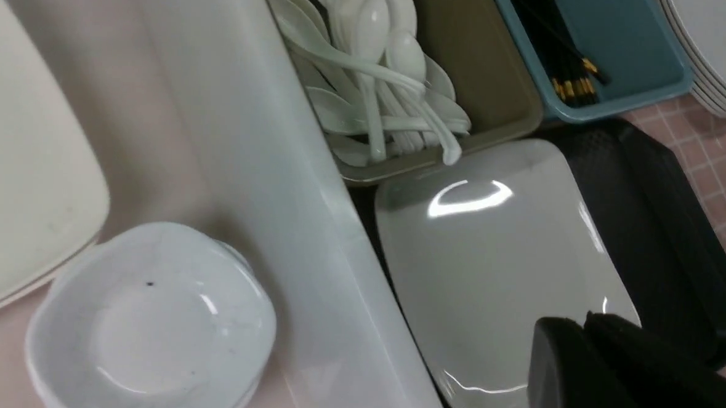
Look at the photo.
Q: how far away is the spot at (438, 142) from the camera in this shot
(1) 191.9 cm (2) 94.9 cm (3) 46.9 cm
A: 3
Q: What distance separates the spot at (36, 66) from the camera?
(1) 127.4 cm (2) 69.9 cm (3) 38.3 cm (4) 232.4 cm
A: 3
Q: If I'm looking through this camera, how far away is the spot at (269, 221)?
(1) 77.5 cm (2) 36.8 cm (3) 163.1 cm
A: 2
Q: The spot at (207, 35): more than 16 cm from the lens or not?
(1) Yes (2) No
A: 1
